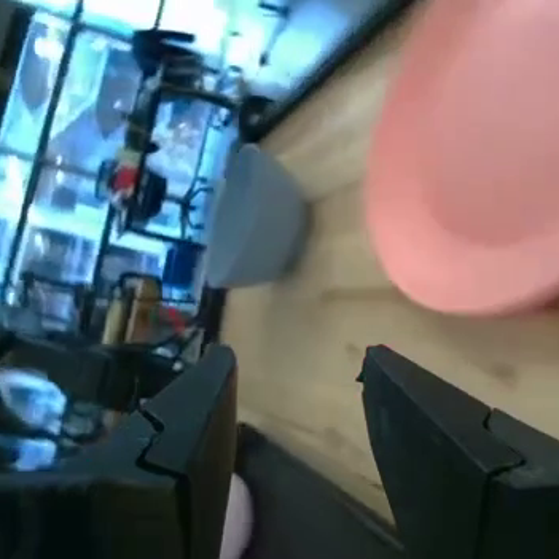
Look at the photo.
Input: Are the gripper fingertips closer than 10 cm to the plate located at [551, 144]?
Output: No.
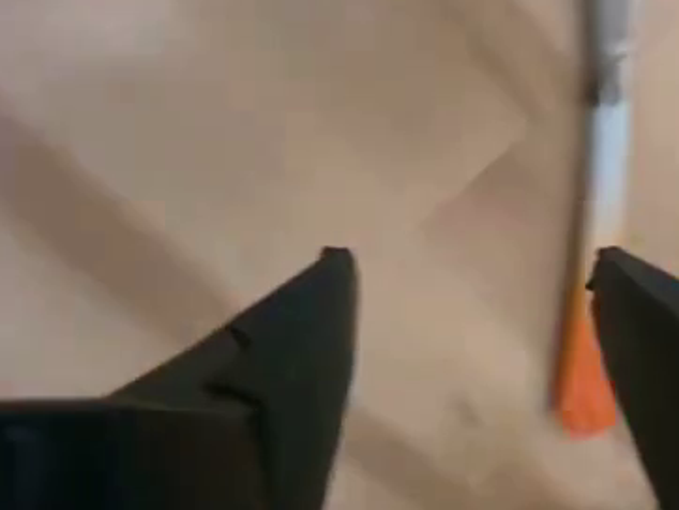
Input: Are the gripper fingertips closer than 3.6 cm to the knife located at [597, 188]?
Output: No.
